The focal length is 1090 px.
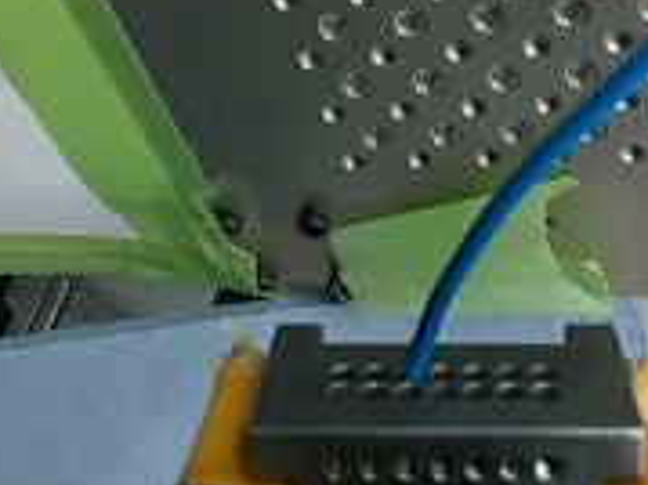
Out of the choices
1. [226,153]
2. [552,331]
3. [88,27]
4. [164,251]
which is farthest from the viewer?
[164,251]

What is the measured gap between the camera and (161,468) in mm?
445

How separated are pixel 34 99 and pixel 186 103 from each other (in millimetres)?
48

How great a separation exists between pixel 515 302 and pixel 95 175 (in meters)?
0.139

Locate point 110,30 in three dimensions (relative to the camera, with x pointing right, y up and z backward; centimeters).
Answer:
(-5.7, 5.6, -29.8)

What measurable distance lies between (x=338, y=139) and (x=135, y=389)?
0.152m

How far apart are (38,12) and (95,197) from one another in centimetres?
8.3

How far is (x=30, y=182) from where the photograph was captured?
0.369m

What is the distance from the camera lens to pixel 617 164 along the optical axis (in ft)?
0.962

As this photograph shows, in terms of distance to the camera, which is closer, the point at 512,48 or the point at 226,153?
the point at 512,48

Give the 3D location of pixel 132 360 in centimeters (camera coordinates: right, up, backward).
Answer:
(-6.9, -4.3, -40.4)

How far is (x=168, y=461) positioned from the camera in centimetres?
44.2

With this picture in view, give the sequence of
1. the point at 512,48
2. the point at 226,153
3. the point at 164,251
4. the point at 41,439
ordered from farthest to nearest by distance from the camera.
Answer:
the point at 41,439 > the point at 164,251 > the point at 226,153 > the point at 512,48

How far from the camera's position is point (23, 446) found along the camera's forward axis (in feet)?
1.455

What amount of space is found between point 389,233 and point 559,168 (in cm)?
6.1

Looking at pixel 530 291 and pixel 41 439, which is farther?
pixel 41 439

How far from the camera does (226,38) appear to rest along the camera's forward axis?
289 mm

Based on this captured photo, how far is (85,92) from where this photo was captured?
0.320 metres

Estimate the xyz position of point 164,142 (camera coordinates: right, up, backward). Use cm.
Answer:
(-4.7, 3.0, -33.2)

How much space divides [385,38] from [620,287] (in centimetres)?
12.0

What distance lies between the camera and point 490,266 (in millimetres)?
325

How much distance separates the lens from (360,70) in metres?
0.287
